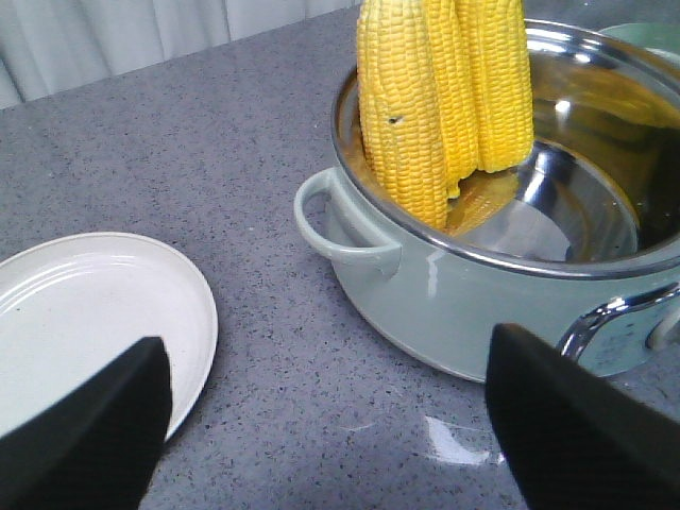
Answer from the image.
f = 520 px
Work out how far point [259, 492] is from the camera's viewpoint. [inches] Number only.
12.2
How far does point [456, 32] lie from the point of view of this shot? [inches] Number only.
13.3
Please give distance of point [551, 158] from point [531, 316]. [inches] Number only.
7.5
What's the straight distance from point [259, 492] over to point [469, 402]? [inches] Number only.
5.6
